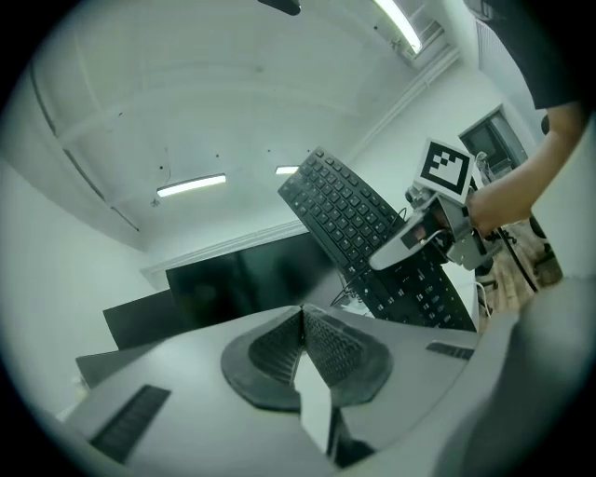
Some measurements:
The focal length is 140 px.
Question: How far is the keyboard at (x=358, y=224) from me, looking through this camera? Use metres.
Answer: Roughly 0.206 m from the viewpoint.

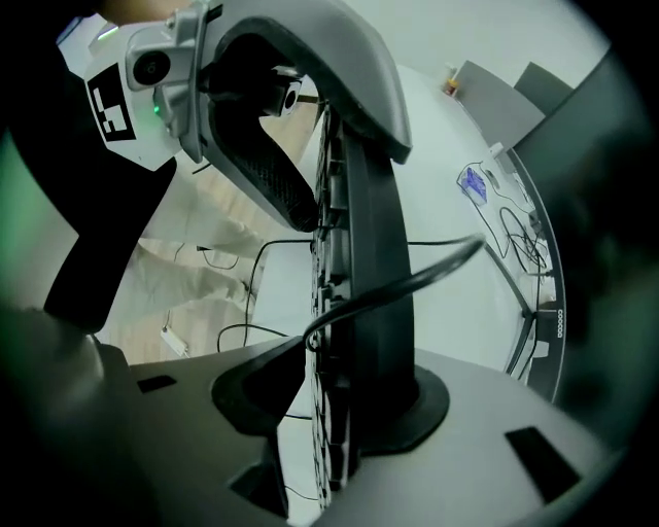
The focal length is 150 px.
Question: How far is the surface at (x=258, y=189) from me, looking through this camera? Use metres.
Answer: Roughly 0.077 m from the viewpoint.

